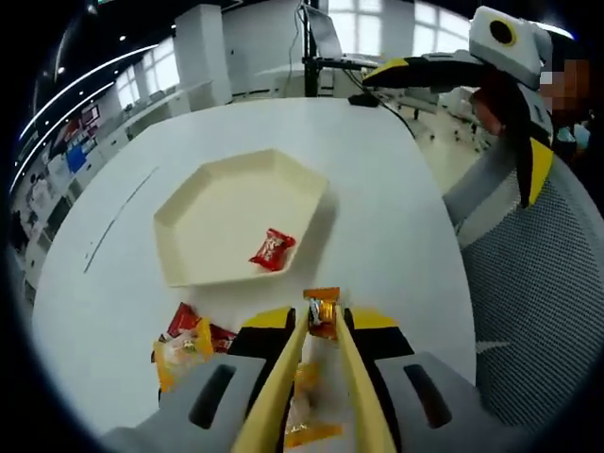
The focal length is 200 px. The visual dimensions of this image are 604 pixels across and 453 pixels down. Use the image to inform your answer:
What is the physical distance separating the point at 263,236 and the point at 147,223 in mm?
213

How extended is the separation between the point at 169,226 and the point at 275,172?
0.166 meters

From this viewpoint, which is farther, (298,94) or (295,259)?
(298,94)

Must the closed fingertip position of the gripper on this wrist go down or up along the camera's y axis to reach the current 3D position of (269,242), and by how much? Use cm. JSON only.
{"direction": "up", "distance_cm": 3.4}

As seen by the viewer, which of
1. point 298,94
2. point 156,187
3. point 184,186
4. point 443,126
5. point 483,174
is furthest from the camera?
point 443,126

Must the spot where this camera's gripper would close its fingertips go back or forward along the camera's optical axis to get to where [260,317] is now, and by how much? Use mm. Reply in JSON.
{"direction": "back", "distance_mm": 31}

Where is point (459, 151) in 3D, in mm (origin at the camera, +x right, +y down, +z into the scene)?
(1776, -902, 1920)

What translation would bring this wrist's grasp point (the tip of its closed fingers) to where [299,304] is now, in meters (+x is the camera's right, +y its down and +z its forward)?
(-0.013, 0.019, 0.038)

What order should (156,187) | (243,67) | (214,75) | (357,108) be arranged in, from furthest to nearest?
(243,67) > (214,75) > (357,108) > (156,187)

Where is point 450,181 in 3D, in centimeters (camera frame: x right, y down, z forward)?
(121.9, -38.2, 150.4)

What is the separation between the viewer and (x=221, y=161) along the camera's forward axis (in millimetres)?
262

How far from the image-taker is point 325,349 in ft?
0.446

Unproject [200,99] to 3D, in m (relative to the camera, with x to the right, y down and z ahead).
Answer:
(-2.386, -2.528, 2.971)

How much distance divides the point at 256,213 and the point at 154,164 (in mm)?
389

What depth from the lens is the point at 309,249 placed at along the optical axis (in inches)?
7.85

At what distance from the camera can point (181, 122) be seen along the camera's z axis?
0.582 m

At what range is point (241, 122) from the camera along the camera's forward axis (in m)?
0.463

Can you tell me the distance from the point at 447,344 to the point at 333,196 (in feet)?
0.694

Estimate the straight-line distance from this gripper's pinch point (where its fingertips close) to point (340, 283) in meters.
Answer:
0.055

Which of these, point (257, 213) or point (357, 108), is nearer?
point (257, 213)

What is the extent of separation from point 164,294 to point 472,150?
3.129 meters

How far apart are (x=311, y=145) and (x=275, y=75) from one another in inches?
76.38

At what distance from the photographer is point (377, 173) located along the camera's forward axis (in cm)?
28.2

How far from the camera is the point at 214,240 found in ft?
0.667

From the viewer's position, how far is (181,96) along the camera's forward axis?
194.0cm

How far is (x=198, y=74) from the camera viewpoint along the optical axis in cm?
257.4

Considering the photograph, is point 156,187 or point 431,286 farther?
point 156,187
